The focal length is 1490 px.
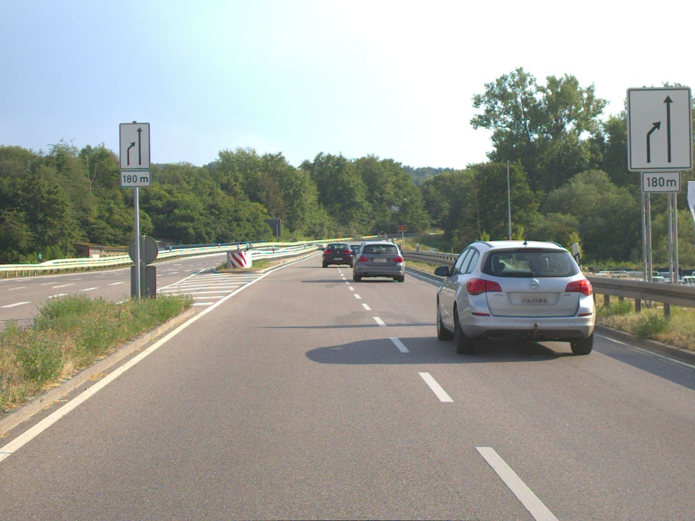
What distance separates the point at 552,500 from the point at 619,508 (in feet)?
1.30

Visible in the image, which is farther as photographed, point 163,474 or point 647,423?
point 647,423

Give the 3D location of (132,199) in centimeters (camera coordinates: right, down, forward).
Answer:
(-415, -116, 2875)

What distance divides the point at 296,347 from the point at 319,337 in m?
2.04

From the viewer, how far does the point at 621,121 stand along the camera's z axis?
2906 centimetres

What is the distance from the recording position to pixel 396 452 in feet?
35.1

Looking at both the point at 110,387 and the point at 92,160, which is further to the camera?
the point at 92,160

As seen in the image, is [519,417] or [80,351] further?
[80,351]

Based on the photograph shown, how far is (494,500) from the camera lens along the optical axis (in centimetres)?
877

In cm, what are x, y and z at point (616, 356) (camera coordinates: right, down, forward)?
(344, 122, 1902)

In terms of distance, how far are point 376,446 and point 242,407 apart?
2.52 m

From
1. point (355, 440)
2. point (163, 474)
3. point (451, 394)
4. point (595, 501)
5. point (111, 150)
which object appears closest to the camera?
point (595, 501)

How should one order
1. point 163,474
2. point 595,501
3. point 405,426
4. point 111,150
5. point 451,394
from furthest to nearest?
point 111,150 → point 451,394 → point 405,426 → point 163,474 → point 595,501

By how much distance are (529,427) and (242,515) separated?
14.5ft

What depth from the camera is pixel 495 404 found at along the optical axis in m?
13.6

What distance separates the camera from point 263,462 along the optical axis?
10211 mm

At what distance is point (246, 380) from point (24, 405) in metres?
3.90

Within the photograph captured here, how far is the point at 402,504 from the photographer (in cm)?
866

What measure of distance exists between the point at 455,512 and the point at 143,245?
21.7m

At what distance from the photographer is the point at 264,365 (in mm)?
17750

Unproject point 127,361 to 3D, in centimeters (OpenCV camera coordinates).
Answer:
(-263, 120, 1777)

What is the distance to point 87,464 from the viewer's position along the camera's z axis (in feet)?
32.5

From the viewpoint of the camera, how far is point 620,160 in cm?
2877
